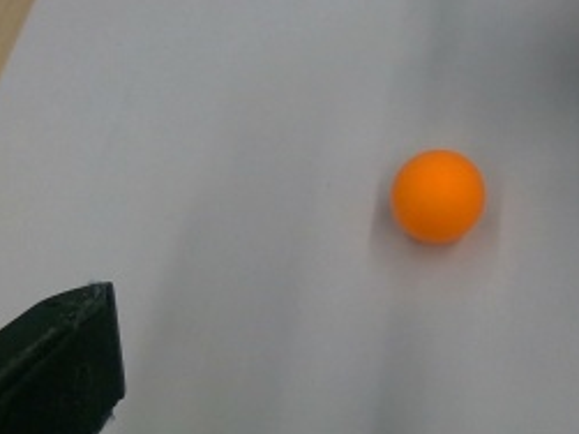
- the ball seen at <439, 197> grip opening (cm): 4
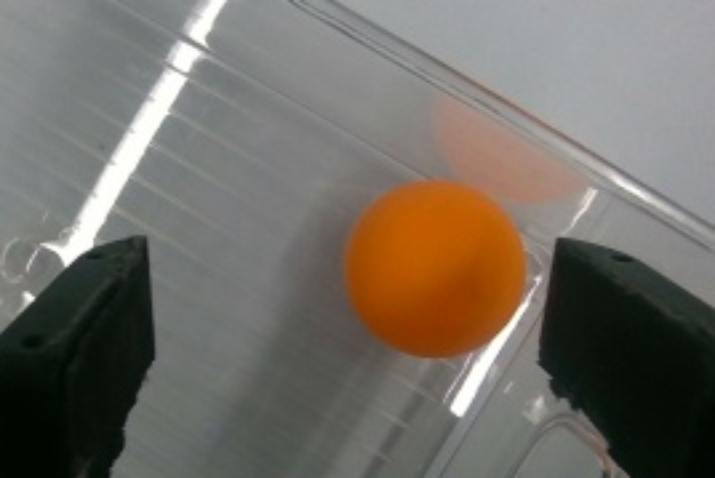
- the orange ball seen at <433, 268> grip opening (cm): 4
